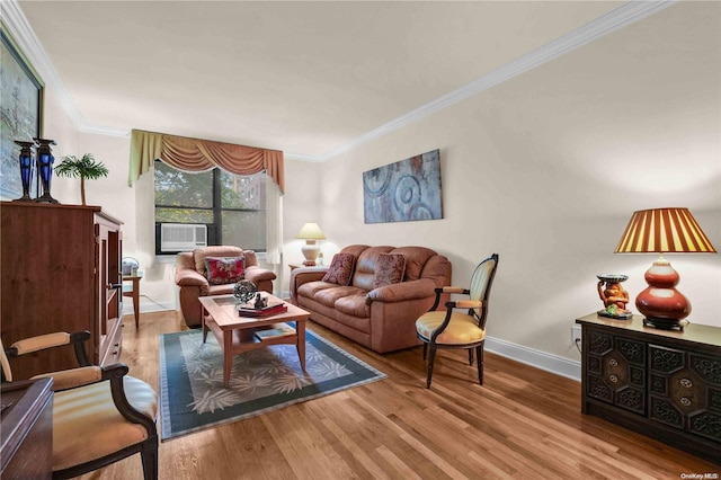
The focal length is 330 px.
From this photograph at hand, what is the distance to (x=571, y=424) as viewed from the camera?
1.92 metres

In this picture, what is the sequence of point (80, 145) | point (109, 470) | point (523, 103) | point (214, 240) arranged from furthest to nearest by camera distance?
point (214, 240), point (80, 145), point (523, 103), point (109, 470)

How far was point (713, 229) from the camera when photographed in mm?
1904

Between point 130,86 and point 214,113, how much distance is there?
0.85 m

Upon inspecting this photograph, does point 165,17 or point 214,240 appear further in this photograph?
point 214,240

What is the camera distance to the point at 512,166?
2.94 metres

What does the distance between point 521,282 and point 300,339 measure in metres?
1.94

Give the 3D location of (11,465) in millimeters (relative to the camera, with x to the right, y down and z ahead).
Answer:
(-636, 412, 603)

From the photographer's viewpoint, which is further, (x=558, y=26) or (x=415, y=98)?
(x=415, y=98)

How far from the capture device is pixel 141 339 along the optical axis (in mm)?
3453

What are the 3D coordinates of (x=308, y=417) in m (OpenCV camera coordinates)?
(-0.32, 1.08, 2.00)

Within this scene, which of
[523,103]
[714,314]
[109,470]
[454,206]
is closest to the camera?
[109,470]

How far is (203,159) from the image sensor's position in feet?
16.0

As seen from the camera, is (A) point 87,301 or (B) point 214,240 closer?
(A) point 87,301

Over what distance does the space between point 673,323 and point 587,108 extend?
5.09 ft

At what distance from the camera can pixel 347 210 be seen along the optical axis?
530 cm

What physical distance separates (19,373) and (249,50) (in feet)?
8.21

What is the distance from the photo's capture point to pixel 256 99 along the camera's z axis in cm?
352

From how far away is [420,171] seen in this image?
12.5ft

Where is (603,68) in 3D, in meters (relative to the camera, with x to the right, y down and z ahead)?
(1.72, -1.22, 2.34)

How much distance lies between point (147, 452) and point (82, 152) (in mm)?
4548

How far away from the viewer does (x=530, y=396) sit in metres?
2.26

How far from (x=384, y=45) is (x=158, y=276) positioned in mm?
4280
